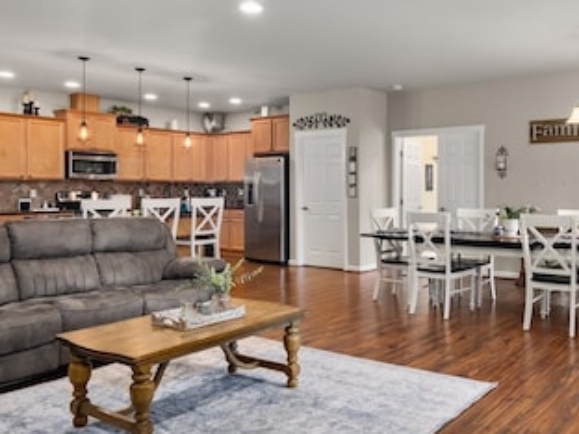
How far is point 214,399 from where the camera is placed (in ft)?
11.0

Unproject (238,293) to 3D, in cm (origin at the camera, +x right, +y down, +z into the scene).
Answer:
(-52, 87, 664)

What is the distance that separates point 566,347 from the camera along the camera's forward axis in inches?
155

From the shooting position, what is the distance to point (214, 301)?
3.42 meters

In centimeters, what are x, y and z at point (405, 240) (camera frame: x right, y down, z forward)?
(116, 23, 543)

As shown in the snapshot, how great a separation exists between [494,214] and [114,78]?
17.6 feet

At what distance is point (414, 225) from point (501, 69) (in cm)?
259

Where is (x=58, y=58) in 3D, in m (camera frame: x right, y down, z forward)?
(-2.53, -1.81, 6.92)

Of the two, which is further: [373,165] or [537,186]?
[373,165]

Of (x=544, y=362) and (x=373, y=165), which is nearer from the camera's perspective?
(x=544, y=362)

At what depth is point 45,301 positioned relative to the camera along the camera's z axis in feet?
14.0

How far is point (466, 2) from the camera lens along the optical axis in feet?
13.8

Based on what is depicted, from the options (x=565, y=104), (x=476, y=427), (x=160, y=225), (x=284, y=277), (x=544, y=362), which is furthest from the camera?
(x=284, y=277)

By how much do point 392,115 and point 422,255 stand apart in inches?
130

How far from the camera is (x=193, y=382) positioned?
3639 mm

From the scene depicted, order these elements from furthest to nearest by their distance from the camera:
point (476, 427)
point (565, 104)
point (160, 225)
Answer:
point (565, 104), point (160, 225), point (476, 427)

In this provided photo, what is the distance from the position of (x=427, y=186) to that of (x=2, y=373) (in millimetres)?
6769

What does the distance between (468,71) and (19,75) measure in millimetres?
5802

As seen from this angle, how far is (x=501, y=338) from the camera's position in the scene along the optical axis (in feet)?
14.0

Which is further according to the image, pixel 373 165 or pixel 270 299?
pixel 373 165

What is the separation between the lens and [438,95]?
7.77m

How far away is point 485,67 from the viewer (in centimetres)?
642

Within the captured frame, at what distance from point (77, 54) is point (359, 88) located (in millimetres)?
3529
